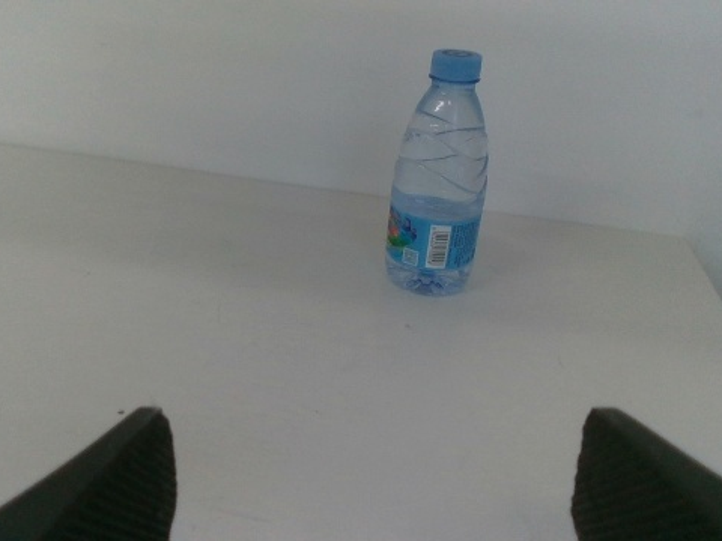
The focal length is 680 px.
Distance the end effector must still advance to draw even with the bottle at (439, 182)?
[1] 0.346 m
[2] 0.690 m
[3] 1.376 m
1
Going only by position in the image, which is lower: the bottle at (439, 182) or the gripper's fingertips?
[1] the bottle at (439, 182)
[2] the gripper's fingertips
2
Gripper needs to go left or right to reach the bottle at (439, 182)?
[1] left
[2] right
2
